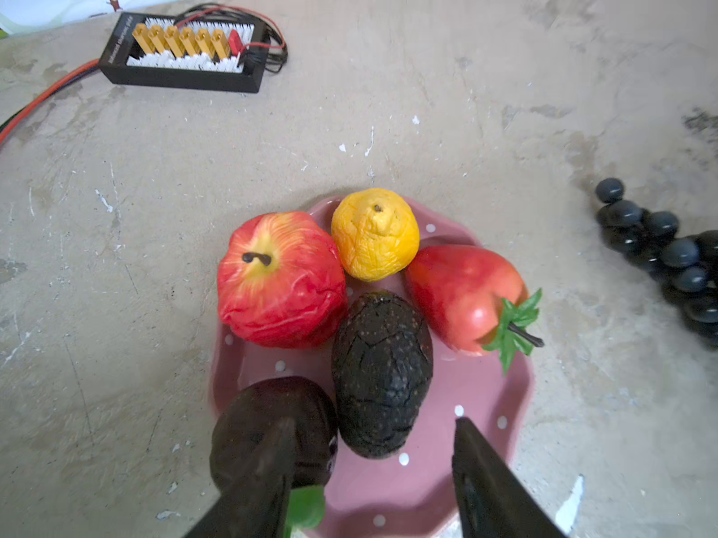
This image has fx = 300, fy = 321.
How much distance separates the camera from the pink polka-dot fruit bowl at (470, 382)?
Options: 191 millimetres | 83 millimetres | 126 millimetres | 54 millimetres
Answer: 191 millimetres
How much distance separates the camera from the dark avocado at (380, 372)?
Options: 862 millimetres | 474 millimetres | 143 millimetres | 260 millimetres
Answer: 143 millimetres
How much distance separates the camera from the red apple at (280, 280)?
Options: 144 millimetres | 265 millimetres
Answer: 144 millimetres
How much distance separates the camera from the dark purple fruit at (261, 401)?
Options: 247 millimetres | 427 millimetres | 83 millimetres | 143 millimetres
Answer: 143 millimetres
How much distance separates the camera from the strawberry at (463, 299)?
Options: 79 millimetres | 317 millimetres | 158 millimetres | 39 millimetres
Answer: 158 millimetres
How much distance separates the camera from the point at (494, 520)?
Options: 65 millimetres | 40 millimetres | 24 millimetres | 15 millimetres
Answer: 65 millimetres
